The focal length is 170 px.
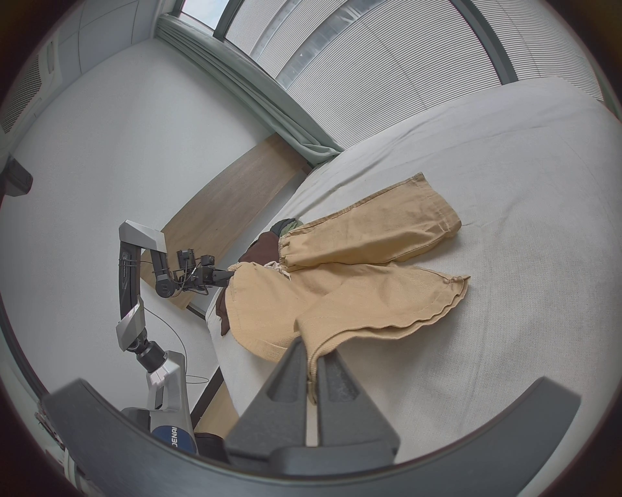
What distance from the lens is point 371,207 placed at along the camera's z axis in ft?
1.238

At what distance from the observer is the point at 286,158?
1.309 metres

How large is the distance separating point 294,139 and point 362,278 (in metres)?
1.302

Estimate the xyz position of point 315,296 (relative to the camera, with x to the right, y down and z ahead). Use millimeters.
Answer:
(11, 87, 302)

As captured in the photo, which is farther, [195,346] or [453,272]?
[195,346]

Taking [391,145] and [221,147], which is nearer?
[391,145]

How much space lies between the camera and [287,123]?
109.4cm

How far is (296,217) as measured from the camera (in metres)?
0.751

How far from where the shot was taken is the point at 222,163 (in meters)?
1.036

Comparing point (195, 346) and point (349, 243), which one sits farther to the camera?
point (195, 346)

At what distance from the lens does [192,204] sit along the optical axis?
35.27 inches

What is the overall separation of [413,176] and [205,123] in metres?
1.411

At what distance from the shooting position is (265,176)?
1.195m

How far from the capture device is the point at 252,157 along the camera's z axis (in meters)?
1.141

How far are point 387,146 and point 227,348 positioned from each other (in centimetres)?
99.2

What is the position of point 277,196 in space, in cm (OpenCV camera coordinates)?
(-24.7, -40.6, 125.1)

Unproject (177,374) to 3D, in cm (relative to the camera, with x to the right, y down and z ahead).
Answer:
(-35.7, 33.8, 31.1)

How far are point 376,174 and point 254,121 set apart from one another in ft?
4.130

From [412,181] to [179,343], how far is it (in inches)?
56.00

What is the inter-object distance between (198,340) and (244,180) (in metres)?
1.150

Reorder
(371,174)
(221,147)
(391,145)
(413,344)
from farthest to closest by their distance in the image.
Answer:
(221,147) > (391,145) > (371,174) > (413,344)

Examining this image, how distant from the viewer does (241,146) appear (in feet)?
3.659

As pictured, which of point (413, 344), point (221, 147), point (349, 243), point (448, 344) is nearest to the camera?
point (448, 344)
